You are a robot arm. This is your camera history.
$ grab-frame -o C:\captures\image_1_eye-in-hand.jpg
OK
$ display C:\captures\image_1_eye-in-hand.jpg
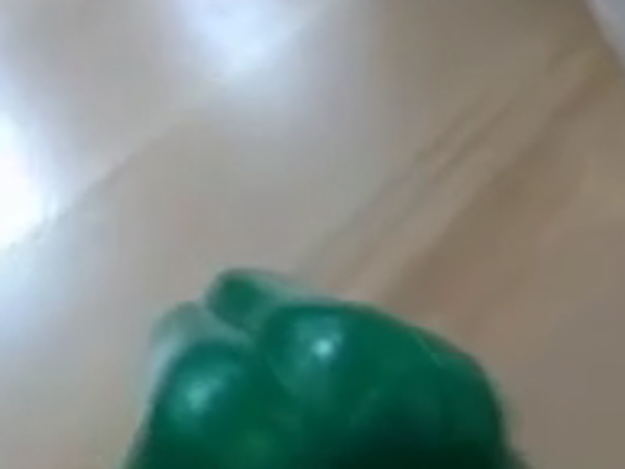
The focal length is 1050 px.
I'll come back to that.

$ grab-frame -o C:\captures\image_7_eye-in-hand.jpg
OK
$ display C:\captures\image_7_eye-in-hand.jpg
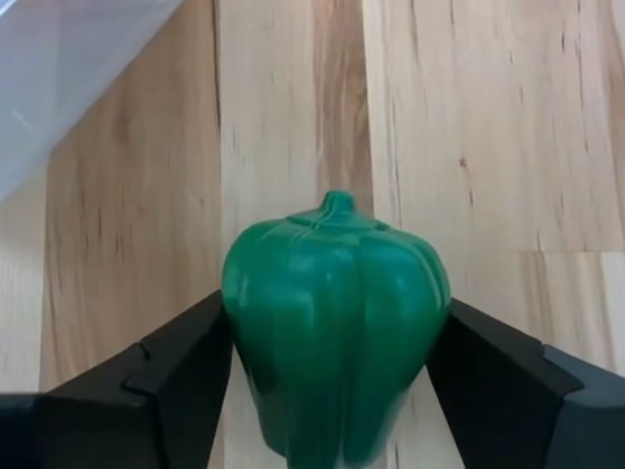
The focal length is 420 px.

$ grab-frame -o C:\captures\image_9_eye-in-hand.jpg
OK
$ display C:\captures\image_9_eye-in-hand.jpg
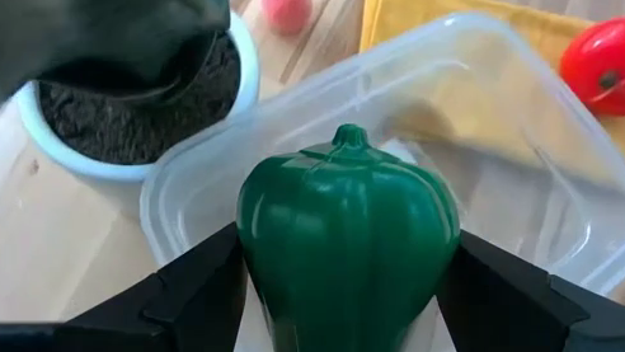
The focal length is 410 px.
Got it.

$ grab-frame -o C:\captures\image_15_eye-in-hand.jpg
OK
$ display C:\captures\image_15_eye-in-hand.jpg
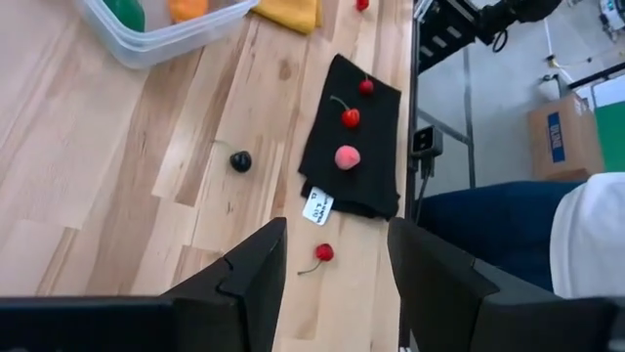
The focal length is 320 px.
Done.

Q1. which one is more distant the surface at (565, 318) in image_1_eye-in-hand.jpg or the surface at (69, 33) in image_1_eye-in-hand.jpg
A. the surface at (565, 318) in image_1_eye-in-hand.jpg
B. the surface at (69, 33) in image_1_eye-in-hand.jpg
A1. B

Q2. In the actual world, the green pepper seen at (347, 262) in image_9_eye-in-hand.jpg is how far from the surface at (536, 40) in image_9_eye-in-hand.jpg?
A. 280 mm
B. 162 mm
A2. A

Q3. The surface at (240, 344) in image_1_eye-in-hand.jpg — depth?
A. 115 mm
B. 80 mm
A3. A

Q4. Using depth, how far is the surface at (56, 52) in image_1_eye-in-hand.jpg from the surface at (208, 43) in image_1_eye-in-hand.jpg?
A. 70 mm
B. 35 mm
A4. B

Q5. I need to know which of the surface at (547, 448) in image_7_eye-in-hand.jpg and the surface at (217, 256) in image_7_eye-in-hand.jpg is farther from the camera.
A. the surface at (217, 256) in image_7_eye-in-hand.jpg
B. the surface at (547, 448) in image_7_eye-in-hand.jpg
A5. A

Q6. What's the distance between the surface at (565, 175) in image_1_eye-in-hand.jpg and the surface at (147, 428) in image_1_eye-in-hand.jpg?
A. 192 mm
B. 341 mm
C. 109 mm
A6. C

